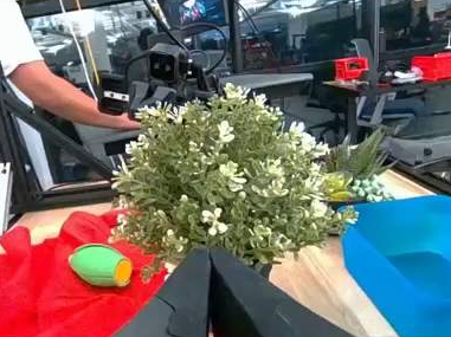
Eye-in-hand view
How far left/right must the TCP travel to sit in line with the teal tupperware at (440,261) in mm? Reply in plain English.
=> Estimate: 272 millimetres to the right.
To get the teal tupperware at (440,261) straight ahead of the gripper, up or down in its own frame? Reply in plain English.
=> It's down in the gripper's frame.
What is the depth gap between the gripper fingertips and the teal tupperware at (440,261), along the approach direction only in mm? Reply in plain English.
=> Still 263 millimetres.
